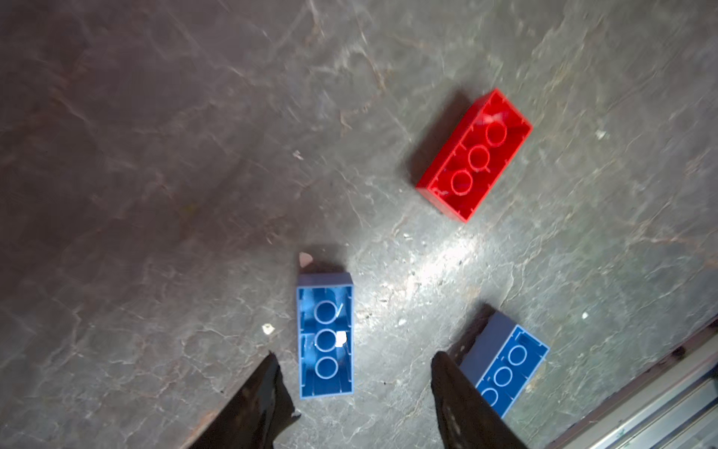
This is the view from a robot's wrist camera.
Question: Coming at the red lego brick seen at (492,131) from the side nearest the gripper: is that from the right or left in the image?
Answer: left

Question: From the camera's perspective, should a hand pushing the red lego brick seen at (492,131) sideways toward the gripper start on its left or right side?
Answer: right

